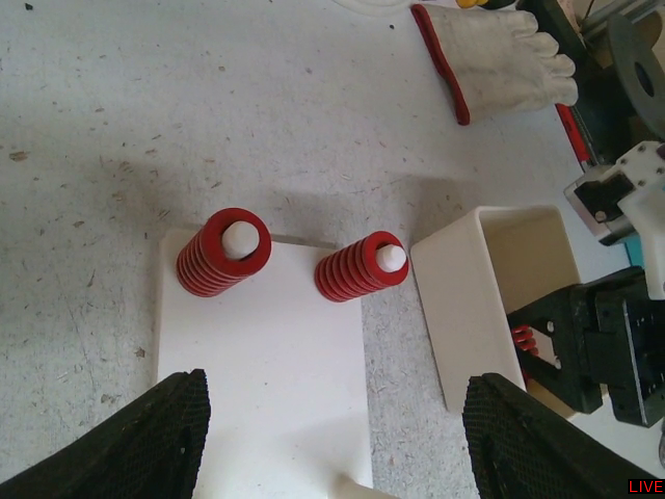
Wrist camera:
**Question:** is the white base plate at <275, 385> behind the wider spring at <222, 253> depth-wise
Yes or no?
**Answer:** Yes

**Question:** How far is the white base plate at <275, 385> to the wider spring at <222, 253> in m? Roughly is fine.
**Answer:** approx 0.09 m

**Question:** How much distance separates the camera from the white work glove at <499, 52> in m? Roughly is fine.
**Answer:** It's about 0.44 m away.

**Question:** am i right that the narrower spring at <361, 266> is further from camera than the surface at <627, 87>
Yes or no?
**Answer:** No

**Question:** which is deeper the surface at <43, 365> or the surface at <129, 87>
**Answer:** The surface at <129, 87> is the more distant one.

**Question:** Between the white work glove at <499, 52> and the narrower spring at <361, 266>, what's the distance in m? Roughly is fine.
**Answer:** ~0.37 m

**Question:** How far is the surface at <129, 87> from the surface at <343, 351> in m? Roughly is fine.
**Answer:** That's roughly 0.20 m.

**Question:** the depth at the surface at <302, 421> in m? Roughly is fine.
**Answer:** Somewhere near 0.22 m.

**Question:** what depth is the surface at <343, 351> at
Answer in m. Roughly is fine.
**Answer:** Looks like 0.24 m.

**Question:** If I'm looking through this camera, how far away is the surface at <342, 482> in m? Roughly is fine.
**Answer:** Close to 0.22 m.

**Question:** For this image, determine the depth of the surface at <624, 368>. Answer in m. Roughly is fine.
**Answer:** Its depth is about 0.20 m.

